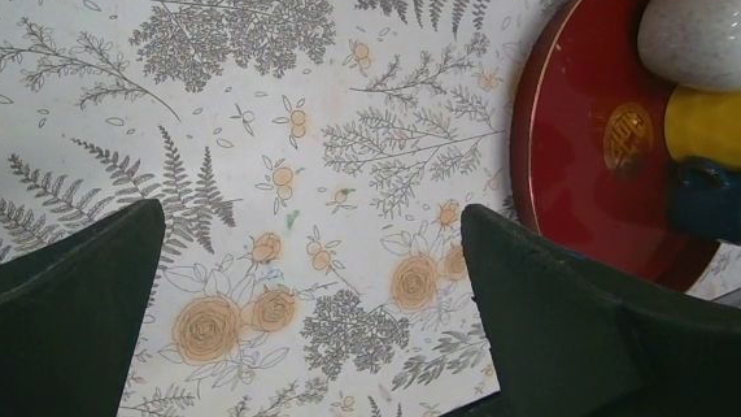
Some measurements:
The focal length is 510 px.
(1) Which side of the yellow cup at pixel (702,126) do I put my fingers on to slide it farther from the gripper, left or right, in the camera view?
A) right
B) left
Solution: B
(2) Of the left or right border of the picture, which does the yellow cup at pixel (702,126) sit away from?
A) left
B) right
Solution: A
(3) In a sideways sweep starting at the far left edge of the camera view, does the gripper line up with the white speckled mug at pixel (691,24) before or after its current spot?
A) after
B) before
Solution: A
